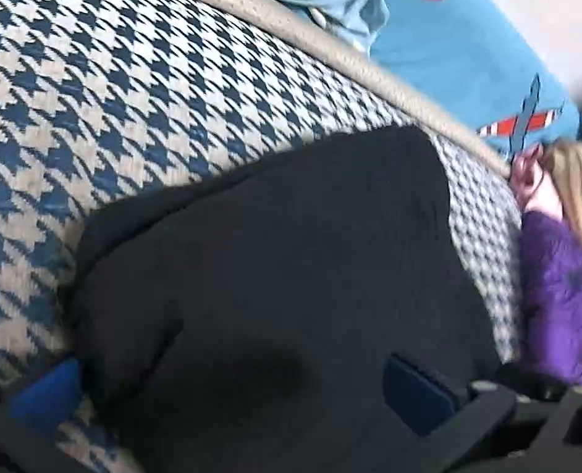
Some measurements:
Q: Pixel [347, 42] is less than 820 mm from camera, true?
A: yes
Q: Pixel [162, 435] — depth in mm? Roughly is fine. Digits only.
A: 141
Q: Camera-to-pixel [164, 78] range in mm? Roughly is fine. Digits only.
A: 257
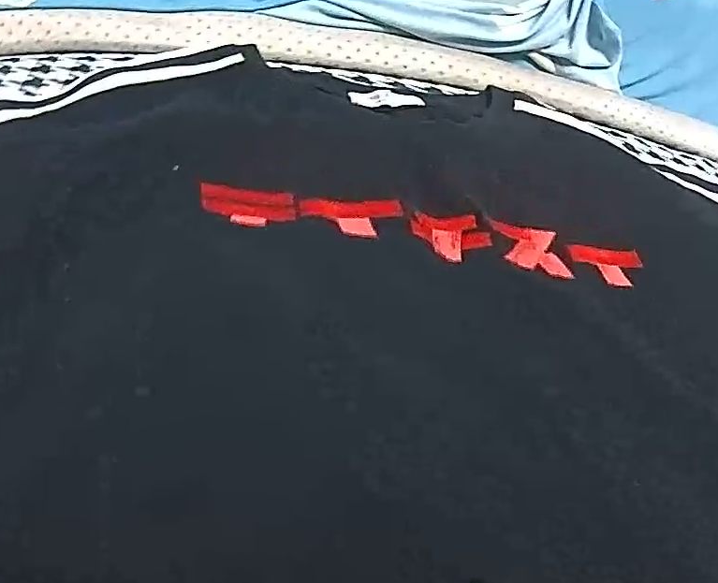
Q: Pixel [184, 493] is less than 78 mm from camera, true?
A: no
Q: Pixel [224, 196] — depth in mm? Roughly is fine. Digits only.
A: 295
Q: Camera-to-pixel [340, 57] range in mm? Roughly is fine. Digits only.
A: 463
